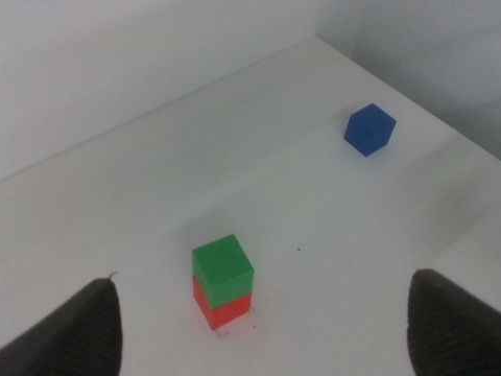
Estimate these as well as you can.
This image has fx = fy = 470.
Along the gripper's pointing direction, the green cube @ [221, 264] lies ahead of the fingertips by 32 centimetres.
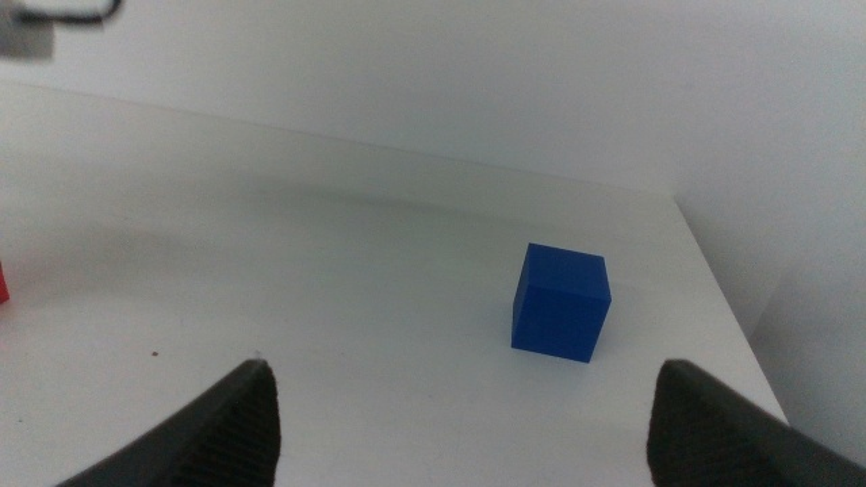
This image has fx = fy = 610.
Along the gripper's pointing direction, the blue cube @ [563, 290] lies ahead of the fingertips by 23 centimetres.
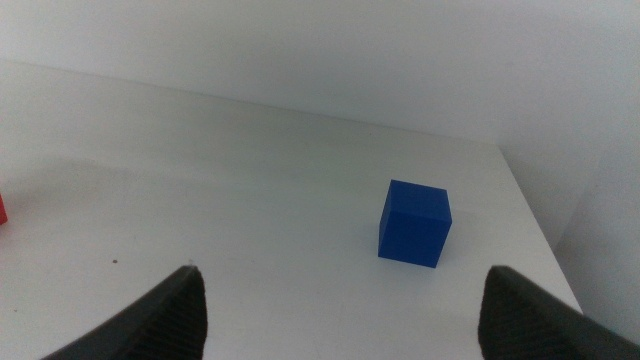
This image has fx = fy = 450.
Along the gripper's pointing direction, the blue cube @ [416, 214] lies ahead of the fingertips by 23 centimetres.
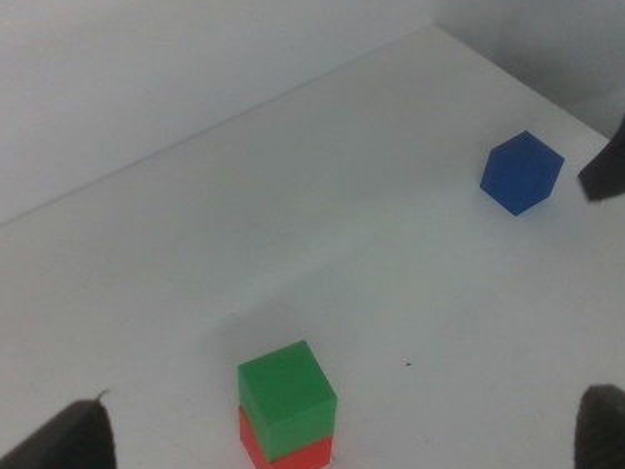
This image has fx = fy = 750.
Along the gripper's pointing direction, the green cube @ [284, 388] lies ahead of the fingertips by 32 centimetres.
